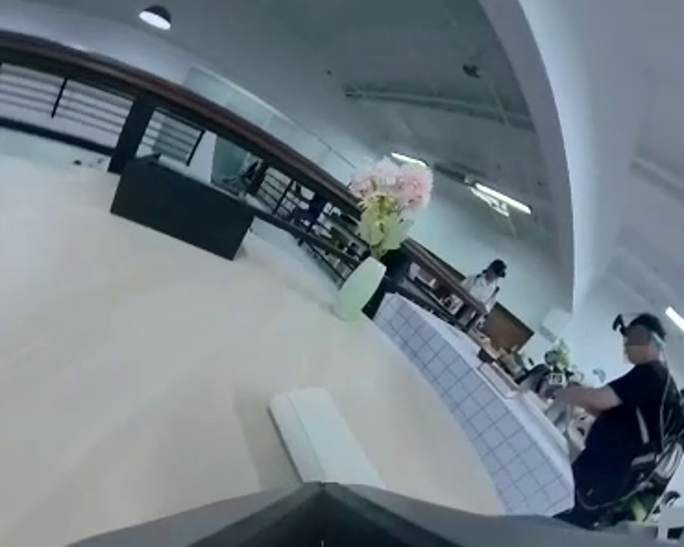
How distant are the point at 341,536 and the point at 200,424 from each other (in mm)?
125

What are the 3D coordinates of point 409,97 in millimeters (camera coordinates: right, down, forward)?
(1087, -2861, 4328)

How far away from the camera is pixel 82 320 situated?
0.514 feet

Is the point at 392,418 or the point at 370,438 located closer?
the point at 370,438

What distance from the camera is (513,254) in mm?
4768

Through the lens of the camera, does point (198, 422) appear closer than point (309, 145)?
Yes

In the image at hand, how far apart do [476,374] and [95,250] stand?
1.057m

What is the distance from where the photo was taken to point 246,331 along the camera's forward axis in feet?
0.934

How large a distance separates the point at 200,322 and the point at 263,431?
128 millimetres

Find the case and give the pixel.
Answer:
(322, 433)

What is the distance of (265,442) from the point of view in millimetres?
171

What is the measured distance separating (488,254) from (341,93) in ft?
13.486

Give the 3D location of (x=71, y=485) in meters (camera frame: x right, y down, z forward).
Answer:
(-0.126, 0.090, 0.069)

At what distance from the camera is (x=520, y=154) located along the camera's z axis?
3.580 meters

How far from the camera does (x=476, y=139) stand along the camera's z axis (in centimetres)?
408.8

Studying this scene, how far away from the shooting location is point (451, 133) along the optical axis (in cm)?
440.4

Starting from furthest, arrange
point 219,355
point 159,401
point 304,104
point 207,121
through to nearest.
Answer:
1. point 304,104
2. point 207,121
3. point 219,355
4. point 159,401

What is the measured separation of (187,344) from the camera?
0.211m
